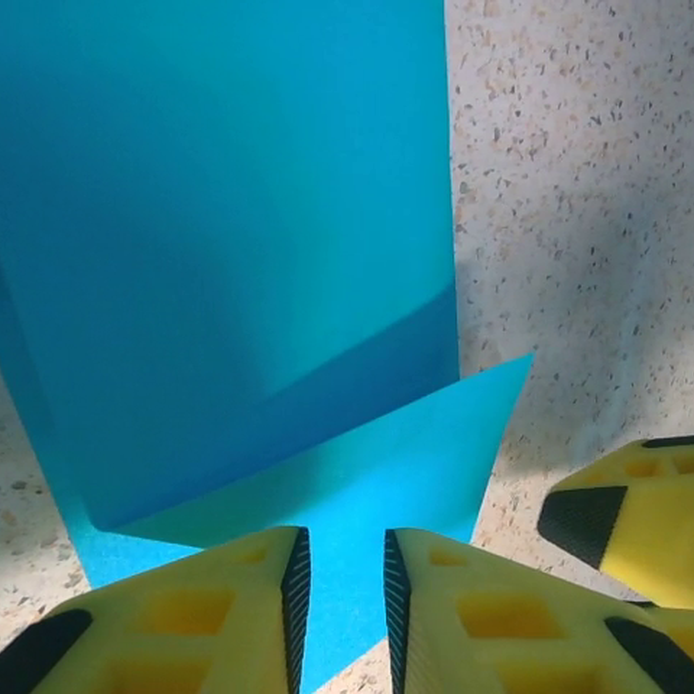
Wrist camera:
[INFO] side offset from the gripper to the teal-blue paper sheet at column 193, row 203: 0.03m left
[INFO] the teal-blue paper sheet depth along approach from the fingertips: 0.03m
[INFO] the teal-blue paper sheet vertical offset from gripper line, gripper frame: 0.05m up
